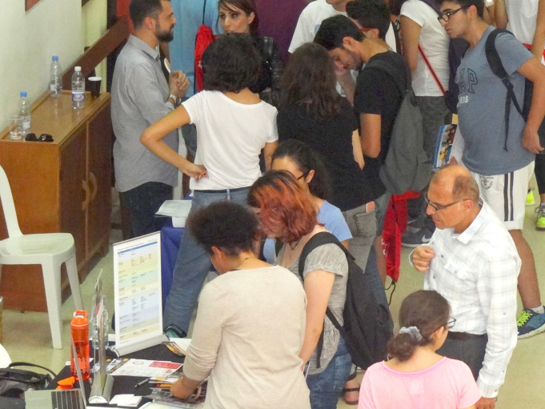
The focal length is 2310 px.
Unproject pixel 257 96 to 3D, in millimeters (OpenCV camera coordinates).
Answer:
(-65, -465, 9937)

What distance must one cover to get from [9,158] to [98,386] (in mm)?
4237

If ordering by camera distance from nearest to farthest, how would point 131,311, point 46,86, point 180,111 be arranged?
point 131,311 < point 180,111 < point 46,86

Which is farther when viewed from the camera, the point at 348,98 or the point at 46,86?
the point at 46,86

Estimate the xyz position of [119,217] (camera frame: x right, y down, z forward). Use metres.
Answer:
(-0.98, 0.08, 14.84)

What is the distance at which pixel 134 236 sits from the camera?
1235cm

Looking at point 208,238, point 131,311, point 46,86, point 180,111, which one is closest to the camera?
point 208,238

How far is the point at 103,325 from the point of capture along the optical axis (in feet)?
24.2

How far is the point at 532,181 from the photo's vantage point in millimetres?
16796

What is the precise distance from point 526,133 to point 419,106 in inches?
88.3

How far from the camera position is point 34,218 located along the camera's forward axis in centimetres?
1164

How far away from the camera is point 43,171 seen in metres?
11.5

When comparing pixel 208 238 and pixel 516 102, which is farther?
pixel 516 102

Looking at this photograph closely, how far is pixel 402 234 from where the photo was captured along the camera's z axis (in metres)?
14.1

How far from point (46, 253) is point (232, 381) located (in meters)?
4.63

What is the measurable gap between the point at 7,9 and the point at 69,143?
0.79 m

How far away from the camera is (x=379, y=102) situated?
10.2 meters

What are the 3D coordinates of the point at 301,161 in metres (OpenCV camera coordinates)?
(0.10, -0.15, 8.07)

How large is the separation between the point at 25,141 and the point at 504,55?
2.61m

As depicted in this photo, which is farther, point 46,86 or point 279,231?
point 46,86

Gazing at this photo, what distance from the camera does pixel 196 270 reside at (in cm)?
1040

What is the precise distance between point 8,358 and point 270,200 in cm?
143

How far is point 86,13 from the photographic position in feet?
53.1
